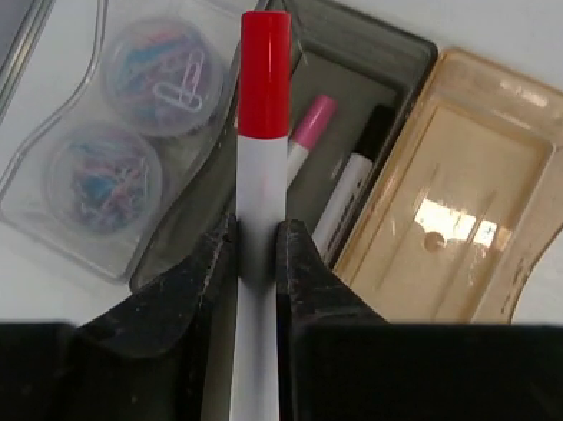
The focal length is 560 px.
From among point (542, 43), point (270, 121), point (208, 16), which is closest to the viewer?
point (270, 121)

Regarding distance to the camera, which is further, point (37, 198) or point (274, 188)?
point (37, 198)

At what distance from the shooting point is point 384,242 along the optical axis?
12.04 inches

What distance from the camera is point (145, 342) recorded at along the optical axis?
7.1 centimetres

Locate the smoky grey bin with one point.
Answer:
(358,29)

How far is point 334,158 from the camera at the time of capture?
31.1 cm

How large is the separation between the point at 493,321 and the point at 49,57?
30.0cm

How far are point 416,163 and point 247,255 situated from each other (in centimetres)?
19.0

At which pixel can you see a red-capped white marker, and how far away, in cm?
(261, 163), 12.8 cm

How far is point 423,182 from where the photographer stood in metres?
0.30

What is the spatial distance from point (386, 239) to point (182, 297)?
225 millimetres

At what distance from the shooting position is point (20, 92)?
0.34m

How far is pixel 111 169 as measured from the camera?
0.921ft

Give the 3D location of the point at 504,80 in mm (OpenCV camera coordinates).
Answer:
(98, -57, 243)

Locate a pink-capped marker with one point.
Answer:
(311, 128)

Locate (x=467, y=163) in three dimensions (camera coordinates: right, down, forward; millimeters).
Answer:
(100, -25, 301)

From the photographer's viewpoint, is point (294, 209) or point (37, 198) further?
point (294, 209)

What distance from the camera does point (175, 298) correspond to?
0.09 metres

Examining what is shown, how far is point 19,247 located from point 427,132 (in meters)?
0.25

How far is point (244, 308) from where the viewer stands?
0.14 meters

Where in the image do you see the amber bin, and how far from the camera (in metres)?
(523,195), 0.297 metres
